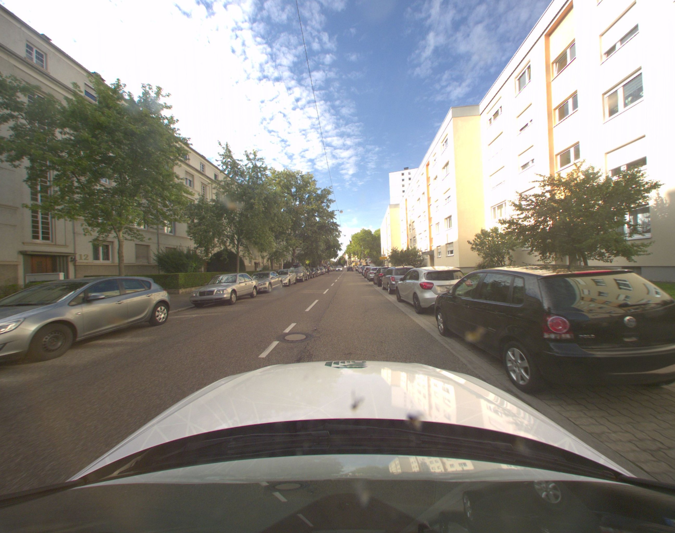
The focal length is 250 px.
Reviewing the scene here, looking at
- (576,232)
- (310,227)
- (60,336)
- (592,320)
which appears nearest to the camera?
(592,320)

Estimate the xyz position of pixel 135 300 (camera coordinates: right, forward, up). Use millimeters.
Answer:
(-5404, 6598, -913)

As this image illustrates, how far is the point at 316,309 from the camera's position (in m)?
9.11

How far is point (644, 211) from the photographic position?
423 inches

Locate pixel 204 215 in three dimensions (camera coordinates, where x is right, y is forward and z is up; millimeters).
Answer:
(-11334, 20714, 4013)

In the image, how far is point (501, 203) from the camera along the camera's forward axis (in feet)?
69.2

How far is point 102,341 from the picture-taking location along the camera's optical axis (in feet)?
18.3

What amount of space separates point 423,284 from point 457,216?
1902cm

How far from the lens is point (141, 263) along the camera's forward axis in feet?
73.2

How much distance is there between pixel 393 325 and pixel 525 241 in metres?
7.53

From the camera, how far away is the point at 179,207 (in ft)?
45.7

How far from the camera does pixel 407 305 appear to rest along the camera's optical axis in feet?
31.6

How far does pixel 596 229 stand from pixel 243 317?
12.2 meters

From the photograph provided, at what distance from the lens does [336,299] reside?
11791mm

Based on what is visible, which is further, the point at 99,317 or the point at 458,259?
the point at 458,259

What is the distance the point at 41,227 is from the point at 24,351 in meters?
19.7

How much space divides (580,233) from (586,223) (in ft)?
2.91

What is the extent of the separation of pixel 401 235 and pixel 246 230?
4399 cm

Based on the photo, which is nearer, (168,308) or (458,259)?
(168,308)

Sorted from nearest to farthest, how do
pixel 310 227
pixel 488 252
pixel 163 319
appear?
pixel 163 319 → pixel 488 252 → pixel 310 227

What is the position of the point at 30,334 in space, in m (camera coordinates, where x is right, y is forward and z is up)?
(-5.38, 4.35, -1.18)

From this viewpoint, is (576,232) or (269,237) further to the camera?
(269,237)

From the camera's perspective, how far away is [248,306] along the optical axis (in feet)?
32.4
